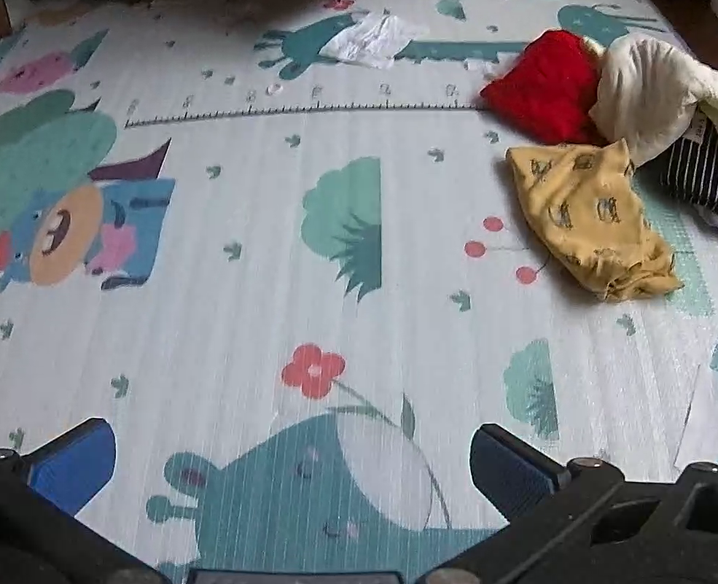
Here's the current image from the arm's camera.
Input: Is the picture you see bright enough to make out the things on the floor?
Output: Yes, it's bright enough.
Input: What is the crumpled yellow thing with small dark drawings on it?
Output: A piece of cloth
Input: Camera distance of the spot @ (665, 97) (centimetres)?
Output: Estimated at 60.5 cm.
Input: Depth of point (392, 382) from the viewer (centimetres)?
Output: 53.4 cm, roughly.
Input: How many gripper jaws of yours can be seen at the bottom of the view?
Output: Two of my gripper jaws can be seen.
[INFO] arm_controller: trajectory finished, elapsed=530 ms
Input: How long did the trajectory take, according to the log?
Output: The log says the trajectory took 530 ms.
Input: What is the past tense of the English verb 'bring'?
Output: The past tense of 'bring' is 'brought'.
